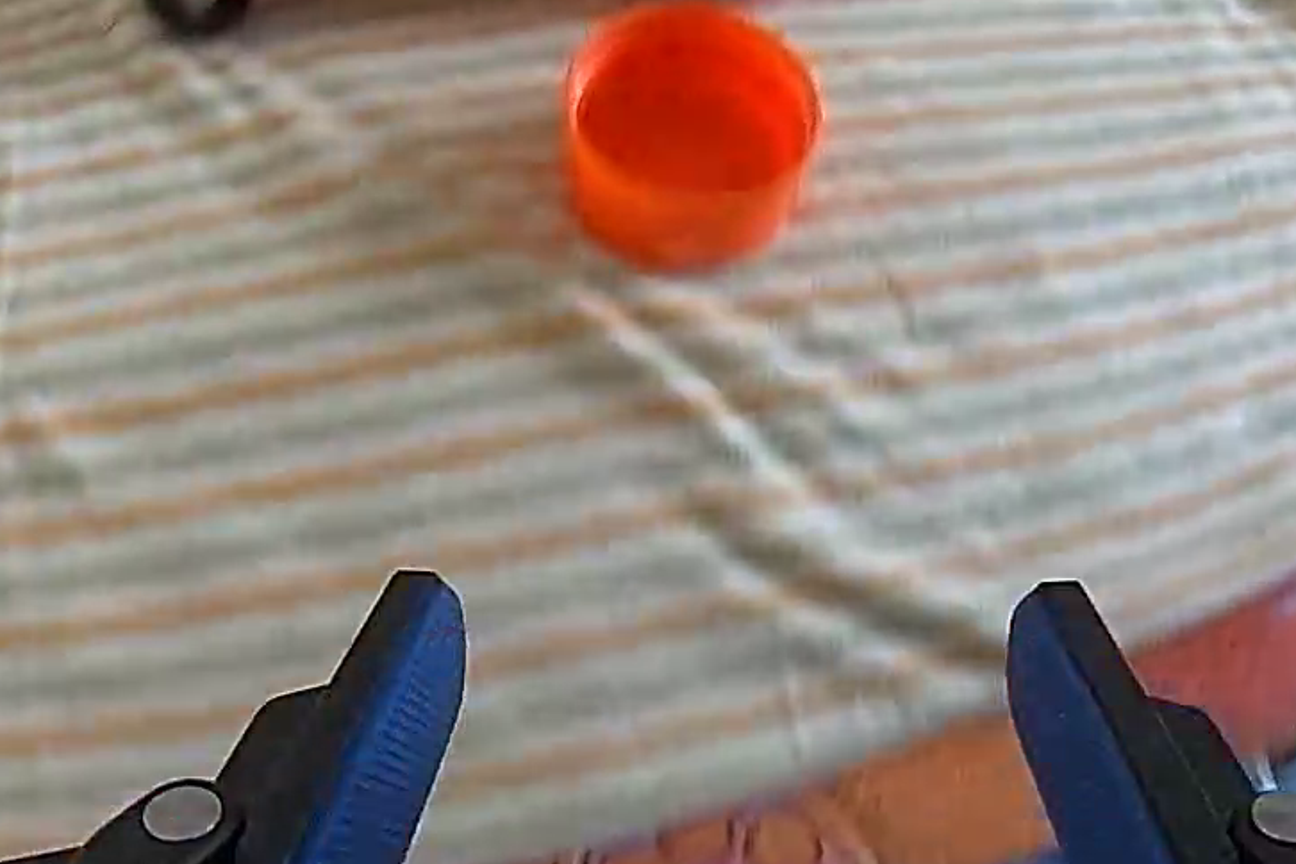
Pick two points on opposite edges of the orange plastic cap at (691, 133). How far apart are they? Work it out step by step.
Physical span ≈ 5.1 cm
Edges: (691, 2), (691, 270)
Apparent span = 270 - 2 = 268 px
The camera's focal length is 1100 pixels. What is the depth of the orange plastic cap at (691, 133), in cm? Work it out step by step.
Distance = focal length * physical span / apparent span = 1100 * 5.1 / 268 = 20.9 cm
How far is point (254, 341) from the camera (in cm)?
18.5
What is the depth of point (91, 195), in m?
0.191
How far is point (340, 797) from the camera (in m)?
0.080
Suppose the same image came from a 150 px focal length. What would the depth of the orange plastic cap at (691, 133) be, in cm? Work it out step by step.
Distance = focal length * physical span / apparent span = 150 * 5.1 / 268 = 2.9 cm
